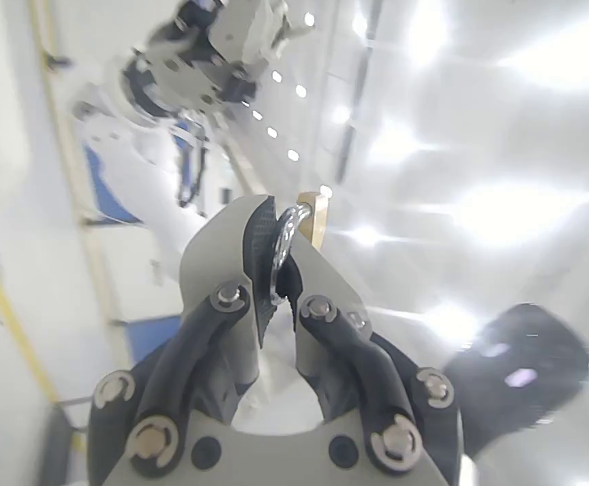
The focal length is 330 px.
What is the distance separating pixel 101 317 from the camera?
3743 millimetres

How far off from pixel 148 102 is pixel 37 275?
8.087 feet

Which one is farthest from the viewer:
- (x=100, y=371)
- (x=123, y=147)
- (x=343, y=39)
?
(x=343, y=39)

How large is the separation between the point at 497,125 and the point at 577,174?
1450 mm

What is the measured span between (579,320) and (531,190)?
6.599 feet

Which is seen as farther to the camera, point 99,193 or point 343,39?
point 343,39

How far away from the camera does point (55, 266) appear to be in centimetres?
248.2

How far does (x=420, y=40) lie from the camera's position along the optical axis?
20.505 ft

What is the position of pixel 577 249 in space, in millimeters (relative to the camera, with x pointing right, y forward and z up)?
(3953, 4487, -101)

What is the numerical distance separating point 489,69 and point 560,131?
159.2 cm

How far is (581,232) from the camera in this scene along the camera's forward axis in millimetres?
4466

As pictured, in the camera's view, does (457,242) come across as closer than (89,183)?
No

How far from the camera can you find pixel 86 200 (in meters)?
3.097

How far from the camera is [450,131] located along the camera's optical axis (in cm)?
602.8

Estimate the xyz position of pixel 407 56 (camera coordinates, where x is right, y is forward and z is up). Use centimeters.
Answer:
(232.8, 651.2, 384.3)

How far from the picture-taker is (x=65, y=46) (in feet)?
7.642

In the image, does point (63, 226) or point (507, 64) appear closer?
point (63, 226)

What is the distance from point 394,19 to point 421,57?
1.120 m

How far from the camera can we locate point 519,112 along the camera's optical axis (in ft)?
16.779

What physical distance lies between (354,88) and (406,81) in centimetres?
150.0

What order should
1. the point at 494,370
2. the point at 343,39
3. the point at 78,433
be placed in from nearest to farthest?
the point at 494,370 < the point at 78,433 < the point at 343,39

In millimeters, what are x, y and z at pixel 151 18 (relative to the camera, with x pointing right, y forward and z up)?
(-1127, 2402, 1768)

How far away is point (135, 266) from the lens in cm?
372.3
